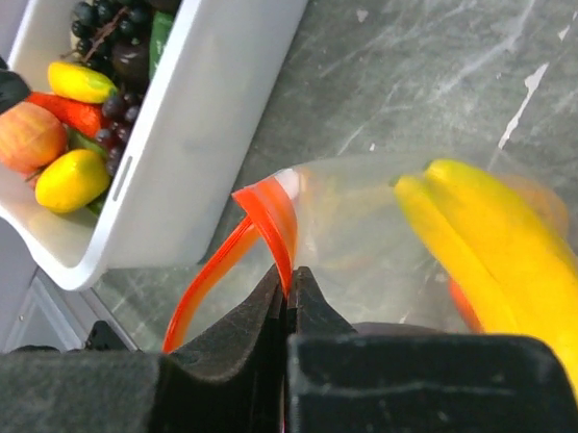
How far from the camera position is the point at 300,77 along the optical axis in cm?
46.2

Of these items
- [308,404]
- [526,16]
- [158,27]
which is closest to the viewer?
[308,404]

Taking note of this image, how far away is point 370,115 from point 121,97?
0.25 meters

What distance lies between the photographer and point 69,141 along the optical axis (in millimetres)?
524

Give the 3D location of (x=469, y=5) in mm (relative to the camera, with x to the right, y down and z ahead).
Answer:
(149, -175, 366)

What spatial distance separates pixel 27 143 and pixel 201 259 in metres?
0.22

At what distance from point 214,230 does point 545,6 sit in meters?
0.36

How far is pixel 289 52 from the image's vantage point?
1.564ft

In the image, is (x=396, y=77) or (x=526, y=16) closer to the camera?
(x=526, y=16)

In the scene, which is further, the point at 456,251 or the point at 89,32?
the point at 89,32

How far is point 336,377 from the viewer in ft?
0.11

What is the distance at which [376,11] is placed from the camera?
420mm

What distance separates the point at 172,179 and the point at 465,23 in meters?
0.28

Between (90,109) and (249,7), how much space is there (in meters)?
0.20

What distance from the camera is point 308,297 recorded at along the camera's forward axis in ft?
0.38

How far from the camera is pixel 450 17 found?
0.38m

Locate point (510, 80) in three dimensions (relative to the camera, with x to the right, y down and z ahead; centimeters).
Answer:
(16.9, -10.4, 33.6)

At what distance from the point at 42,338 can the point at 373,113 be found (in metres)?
0.58

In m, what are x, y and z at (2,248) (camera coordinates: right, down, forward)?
(-0.412, 0.046, 0.664)

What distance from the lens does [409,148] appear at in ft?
1.24

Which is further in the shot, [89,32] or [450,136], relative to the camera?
[89,32]

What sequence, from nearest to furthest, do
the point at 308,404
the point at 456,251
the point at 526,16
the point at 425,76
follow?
1. the point at 308,404
2. the point at 456,251
3. the point at 526,16
4. the point at 425,76

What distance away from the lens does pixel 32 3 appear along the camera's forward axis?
0.53 metres
